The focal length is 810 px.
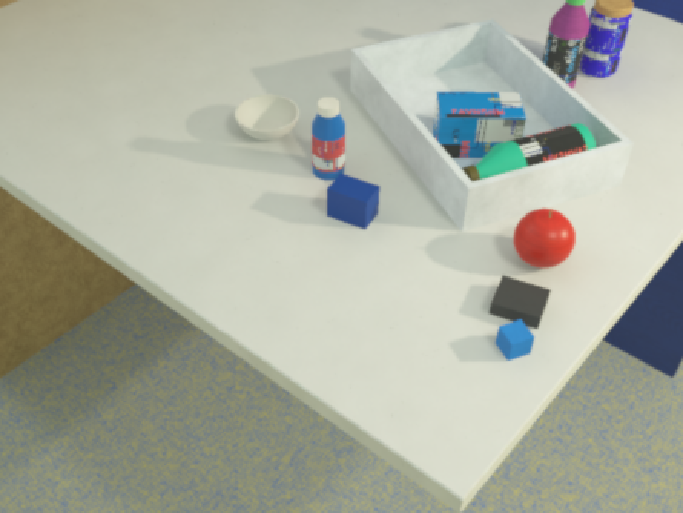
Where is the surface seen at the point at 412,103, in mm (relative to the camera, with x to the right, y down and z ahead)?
(114, -247, 1329)

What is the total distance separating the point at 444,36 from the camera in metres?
1.354

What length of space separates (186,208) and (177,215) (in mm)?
20

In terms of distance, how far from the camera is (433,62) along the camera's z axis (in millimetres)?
1380

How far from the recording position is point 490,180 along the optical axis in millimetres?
1071

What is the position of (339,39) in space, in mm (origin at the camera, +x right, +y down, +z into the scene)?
(-3, -391, 1482)

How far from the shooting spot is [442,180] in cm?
112.4

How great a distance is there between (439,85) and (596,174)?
34.1 centimetres

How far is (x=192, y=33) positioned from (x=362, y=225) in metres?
0.609

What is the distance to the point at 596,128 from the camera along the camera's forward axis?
1.185 metres

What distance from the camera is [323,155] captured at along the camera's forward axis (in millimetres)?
1159

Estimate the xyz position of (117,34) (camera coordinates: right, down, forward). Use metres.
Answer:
(-0.406, -0.401, 1.486)

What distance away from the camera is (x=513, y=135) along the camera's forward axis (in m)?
1.197

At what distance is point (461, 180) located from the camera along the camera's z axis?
42.23 inches

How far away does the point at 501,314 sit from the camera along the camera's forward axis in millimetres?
992

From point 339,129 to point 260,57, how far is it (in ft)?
1.214
